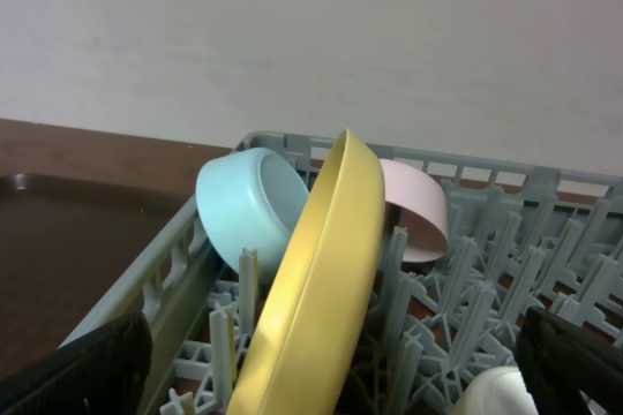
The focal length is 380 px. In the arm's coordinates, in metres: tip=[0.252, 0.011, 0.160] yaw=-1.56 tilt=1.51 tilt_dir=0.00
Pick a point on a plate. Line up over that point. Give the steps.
Plate: at (321, 287)
Going straight down, the gripper lands at: (321, 393)
Gap right in the picture ≈ -0.002 m
Gap up in the picture ≈ 0.021 m
Picture right, in the arm's axes = (cos(yaw), sin(yaw)) = (cos(-1.56), sin(-1.56)) = (0.011, -1.000)
Picture up, in the arm's axes = (-sin(yaw), cos(yaw)) = (1.000, 0.011)
Move = gap right × picture right + gap up × picture up = -0.002 × (0.011, -1.000) + 0.021 × (1.000, 0.011) = (0.021, 0.002) m
Goal = tip + move = (0.252, 0.011) + (0.021, 0.002) = (0.273, 0.013) m
Distance to move = √(0.021² + 0.002²) = 0.021 m
Lined up to begin with (within 0.02 m)? 0.021 ≥ 0.02, so no
